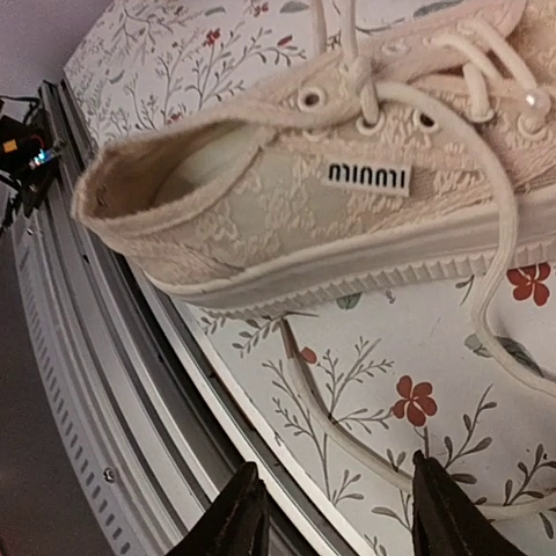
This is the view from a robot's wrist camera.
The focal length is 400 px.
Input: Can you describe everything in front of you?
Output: A pale pink lace-up shoe with a textured floral fabric lies on a white surface printed with red flowers and grey-green leaves, its laces trailing loose. Grey metal rails run along the left edge of the surface, with some dark parts and small lights at the upper left. Two dark gripper tips show at the bottom of the view.
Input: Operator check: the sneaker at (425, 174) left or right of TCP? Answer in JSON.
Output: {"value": "right"}
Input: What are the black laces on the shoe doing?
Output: The shoe's laces are a pale cream colour, not black, and they hang loose across the surface.
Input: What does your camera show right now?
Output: It shows a light pink shoe with loose laces on a flower-patterned surface beside metal rails, with your dark gripper tips at the bottom.
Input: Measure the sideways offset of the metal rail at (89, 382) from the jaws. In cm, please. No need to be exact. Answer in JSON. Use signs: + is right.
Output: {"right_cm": -17}
